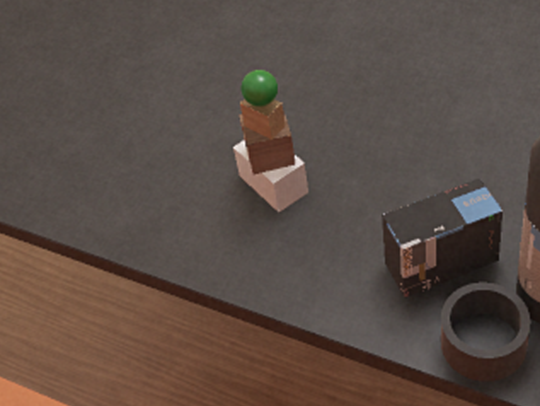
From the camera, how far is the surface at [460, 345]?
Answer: ~1.009 metres.
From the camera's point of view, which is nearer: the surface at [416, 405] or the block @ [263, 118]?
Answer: The block @ [263, 118].
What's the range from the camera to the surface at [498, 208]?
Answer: ~1.060 metres.
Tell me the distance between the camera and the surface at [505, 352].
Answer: ~0.997 metres.
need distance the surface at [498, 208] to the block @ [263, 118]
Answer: ~0.292 metres.
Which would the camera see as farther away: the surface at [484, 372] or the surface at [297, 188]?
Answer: The surface at [297, 188].
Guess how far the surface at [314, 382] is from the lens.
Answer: ~1.984 metres.
